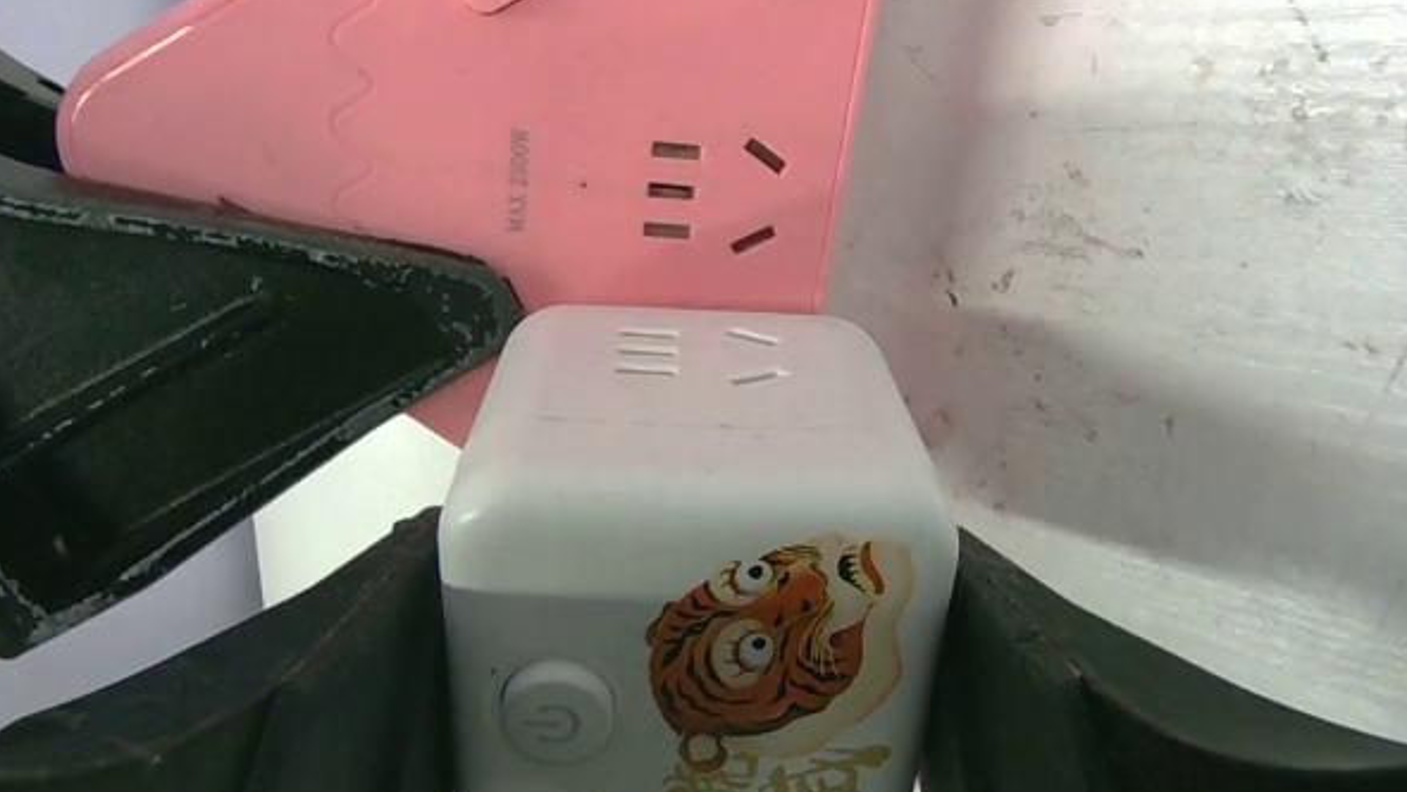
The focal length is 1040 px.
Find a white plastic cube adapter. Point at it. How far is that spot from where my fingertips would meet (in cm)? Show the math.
Where the fingertips would meet: at (691, 533), depth ~ 14.9 cm
White plastic cube adapter: at (702, 533), depth ~ 10.7 cm
Forward = object depth - fingertip depth = 10.7 - 14.9 = -4.2 cm
Right of the fingertips ~ 0.2 cm
Down from the fingertips ~ -0.5 cm
Straight-line distance = sqrt(forward**2 + right**2 + down**2) = sqrt((-4.2)**2 + 0.2**2 + (-0.5)**2) = 4.2 cm
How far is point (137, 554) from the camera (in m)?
0.15
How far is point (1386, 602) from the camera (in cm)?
14.7
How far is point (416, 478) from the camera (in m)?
0.40
